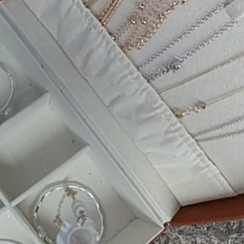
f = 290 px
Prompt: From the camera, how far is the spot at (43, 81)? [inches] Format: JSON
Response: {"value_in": 8.6}

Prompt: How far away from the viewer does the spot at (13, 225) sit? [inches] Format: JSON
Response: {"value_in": 9.0}

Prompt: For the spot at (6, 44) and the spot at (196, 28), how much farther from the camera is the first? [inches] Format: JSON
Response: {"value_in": 4.1}

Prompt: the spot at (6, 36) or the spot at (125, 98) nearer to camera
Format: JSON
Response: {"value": "spot at (125, 98)"}

